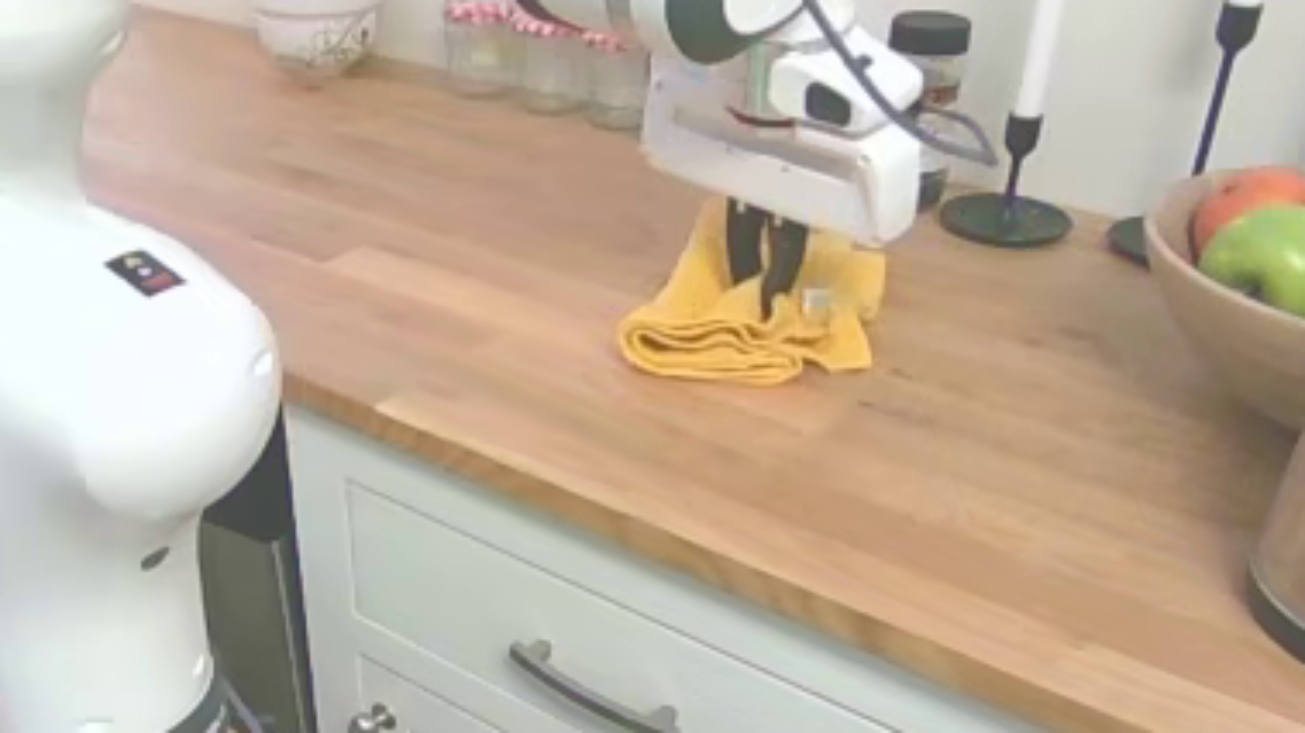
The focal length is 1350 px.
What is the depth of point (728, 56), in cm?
73.8
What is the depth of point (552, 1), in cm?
78.1
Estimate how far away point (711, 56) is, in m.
0.733
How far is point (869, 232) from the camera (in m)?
0.831
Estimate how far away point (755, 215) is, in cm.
90.2
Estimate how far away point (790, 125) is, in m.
0.834
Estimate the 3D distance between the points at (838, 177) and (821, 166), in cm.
1.4
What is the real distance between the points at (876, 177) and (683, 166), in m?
0.155
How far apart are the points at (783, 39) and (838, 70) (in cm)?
3.9
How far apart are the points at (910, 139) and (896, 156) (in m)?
0.018
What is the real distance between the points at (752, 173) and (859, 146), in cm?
9.3
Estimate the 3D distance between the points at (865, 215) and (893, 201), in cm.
2.1
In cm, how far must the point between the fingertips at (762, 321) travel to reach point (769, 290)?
3.8
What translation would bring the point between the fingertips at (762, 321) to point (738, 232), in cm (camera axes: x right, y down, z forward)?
-2.5, -5.7, -3.9
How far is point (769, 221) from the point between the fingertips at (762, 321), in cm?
8.8
